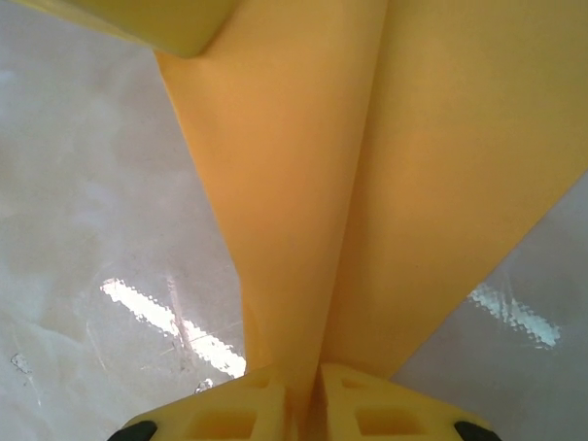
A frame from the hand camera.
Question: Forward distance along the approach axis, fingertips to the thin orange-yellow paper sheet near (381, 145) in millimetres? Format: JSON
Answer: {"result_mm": 20}

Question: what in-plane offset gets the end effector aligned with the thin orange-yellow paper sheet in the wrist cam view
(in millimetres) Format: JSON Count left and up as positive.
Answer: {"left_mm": -17, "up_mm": 53}

